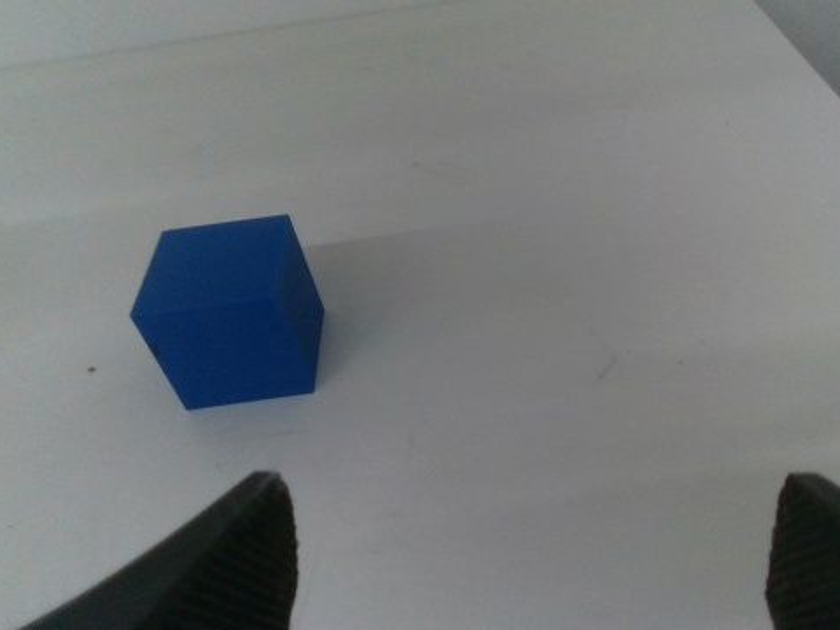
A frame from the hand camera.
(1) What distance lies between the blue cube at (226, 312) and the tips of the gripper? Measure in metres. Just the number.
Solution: 0.190
